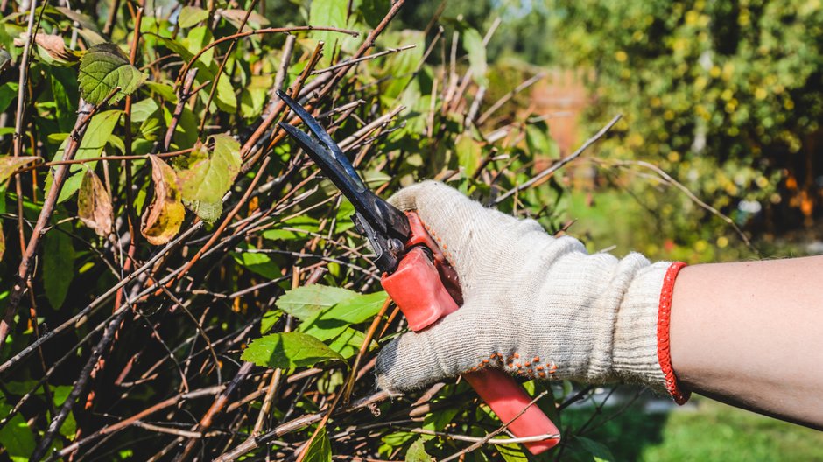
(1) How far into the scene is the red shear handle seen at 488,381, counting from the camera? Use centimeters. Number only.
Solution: 47.8
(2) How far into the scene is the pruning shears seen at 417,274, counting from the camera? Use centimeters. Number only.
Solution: 46.9
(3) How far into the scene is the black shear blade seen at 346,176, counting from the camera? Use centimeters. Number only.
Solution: 46.2
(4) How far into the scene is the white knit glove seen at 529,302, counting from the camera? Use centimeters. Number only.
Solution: 47.1
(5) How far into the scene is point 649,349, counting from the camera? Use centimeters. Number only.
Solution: 45.6
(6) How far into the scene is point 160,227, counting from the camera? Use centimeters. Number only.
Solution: 40.3
